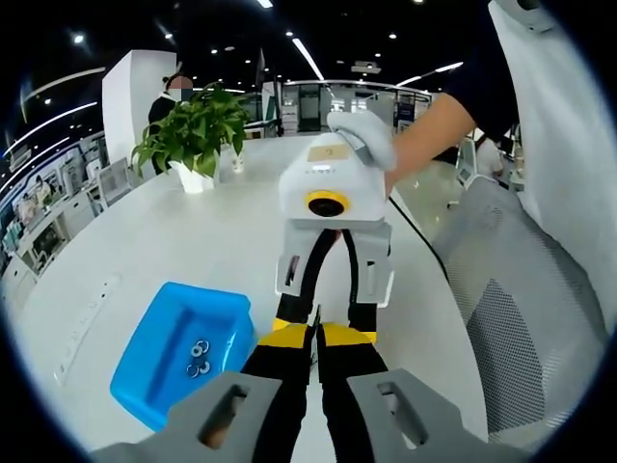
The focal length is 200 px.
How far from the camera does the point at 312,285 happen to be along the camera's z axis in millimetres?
163

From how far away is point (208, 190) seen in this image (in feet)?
1.940

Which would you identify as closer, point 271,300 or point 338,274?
point 271,300

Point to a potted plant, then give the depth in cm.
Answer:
(194, 135), 43.2 cm

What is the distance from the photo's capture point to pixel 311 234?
0.565 feet

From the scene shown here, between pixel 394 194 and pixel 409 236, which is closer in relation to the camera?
pixel 409 236

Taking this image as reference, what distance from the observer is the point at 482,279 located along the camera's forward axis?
0.220m

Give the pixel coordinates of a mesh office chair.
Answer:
(521,319)

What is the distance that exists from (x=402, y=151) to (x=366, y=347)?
199 mm

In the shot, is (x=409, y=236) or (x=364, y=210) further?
(x=409, y=236)

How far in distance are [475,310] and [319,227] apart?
0.263 metres

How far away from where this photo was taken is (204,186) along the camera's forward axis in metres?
0.580

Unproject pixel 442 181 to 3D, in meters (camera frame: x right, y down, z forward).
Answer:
(2.508, -0.979, 3.264)

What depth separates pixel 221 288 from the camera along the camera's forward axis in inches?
10.34

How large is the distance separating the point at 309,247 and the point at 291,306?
51mm

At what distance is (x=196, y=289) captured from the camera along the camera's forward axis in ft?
0.643

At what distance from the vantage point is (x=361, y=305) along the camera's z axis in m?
0.143

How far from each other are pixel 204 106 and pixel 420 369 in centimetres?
73.0

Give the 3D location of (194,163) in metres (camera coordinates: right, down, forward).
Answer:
(-0.323, -0.189, 0.467)
